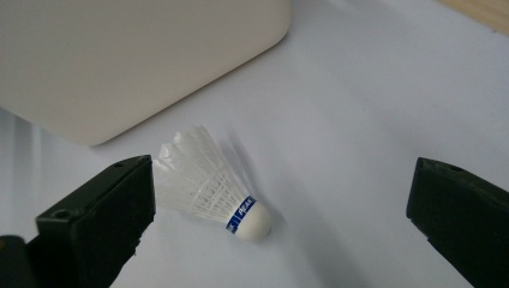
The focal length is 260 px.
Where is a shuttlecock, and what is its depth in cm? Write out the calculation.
Location: (210, 185)
Edges: (163, 144), (232, 233)
Size in the image = sqrt((232 - 163)**2 + (233 - 144)**2) = 113 px
Actual size ~ 7.9 cm
Distance = focal length * actual size / size in the image = 260 * 7.9 / 113 = 18.2 cm
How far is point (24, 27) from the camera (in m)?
0.143
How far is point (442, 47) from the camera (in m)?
0.209
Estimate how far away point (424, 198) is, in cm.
8.4
